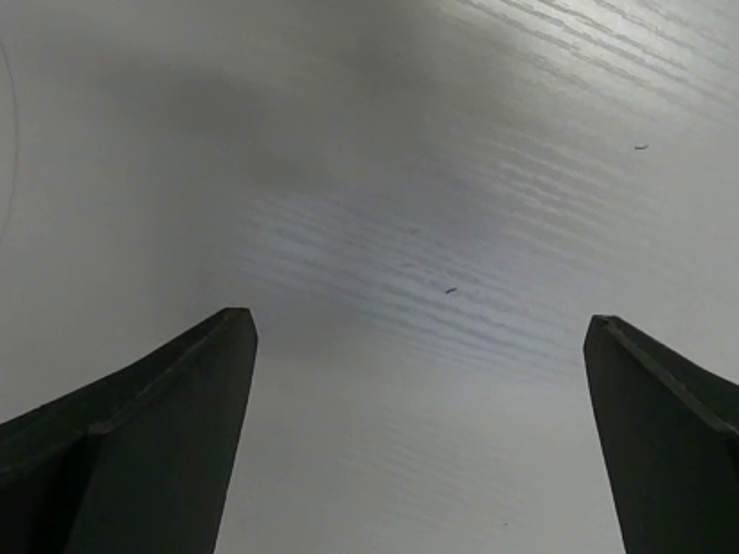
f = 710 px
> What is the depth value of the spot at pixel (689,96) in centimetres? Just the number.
18.1
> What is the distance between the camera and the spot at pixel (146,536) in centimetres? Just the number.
9.9
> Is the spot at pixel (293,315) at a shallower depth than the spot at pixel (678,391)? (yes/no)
no
